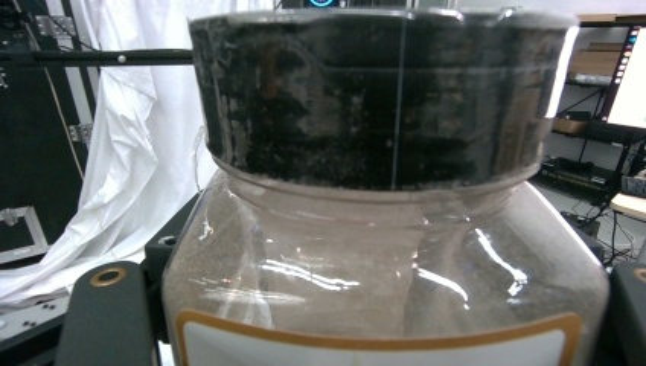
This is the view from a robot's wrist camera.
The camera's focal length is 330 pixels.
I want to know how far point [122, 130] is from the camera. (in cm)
151 centimetres

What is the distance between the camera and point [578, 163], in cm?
257 centimetres

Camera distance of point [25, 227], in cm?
155 centimetres

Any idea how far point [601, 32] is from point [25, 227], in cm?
376 centimetres

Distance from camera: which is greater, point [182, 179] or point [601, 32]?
point [601, 32]

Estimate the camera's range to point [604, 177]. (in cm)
236 centimetres

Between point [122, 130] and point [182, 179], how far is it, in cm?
39 centimetres

